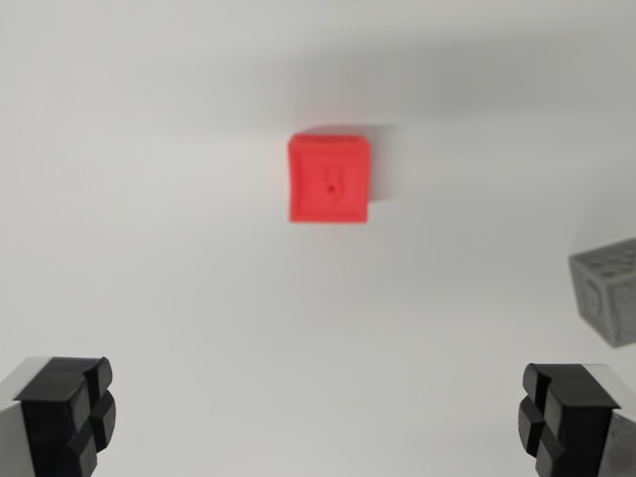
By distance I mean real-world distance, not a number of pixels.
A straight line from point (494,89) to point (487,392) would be 25 cm long.
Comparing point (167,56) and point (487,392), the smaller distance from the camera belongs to point (167,56).
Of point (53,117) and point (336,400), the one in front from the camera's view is point (53,117).
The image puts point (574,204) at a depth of 39 cm.
